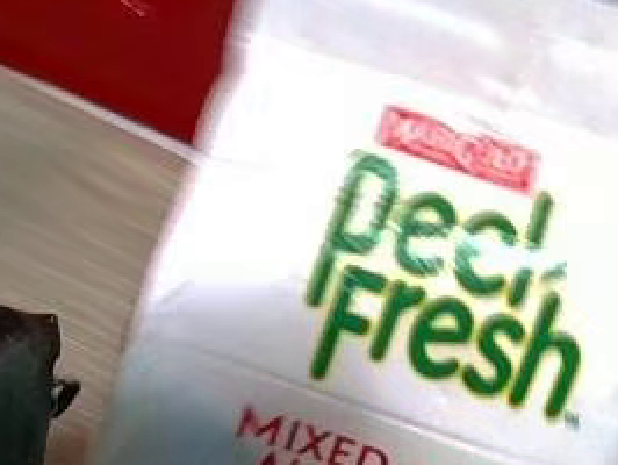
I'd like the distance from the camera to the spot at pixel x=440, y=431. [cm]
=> 10.6 cm
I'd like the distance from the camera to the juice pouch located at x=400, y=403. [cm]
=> 10.6 cm
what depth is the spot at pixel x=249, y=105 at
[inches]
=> 4.3 in
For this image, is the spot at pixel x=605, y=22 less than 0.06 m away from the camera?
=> no
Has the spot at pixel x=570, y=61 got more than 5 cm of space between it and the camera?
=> yes
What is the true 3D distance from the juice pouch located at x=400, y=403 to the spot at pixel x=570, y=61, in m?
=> 0.043 m
